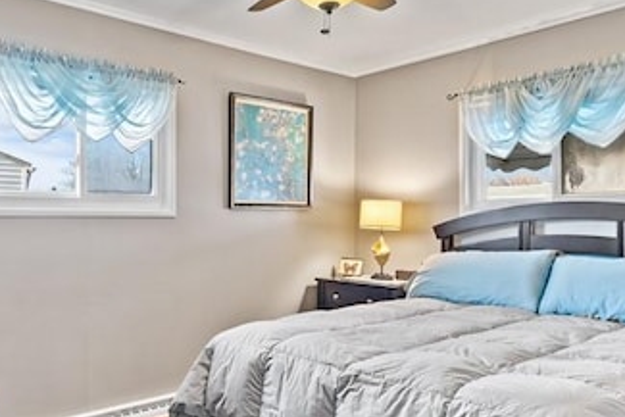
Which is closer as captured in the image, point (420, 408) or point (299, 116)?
point (420, 408)

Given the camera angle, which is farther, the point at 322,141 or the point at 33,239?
the point at 322,141

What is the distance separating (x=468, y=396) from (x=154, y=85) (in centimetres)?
256

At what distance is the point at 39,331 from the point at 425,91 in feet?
10.3

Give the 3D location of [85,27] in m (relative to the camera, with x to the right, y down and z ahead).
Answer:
(-1.31, -1.04, 3.22)

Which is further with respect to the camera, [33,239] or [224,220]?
[224,220]

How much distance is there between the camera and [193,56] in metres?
3.78

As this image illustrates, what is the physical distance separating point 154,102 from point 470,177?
2.21 m

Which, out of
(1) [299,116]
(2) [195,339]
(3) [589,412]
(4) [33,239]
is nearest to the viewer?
(3) [589,412]

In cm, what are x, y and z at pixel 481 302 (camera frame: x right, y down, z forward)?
(90, 52, 336)

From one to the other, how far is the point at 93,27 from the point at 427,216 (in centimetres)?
265

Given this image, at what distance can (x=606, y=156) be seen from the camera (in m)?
3.68

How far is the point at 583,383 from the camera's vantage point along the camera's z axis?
6.22 feet

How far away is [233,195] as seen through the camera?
13.1ft

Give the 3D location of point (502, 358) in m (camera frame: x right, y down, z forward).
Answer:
(0.66, 0.53, 2.19)

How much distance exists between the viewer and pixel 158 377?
3543 millimetres

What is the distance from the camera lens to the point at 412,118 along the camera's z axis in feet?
15.0

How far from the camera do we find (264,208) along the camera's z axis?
421cm

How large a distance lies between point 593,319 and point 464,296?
64 centimetres

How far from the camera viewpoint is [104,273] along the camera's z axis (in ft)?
10.8

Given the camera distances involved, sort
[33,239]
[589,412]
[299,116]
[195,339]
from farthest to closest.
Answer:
[299,116], [195,339], [33,239], [589,412]

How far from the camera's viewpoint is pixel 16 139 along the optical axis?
2.98 meters

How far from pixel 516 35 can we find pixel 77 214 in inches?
118
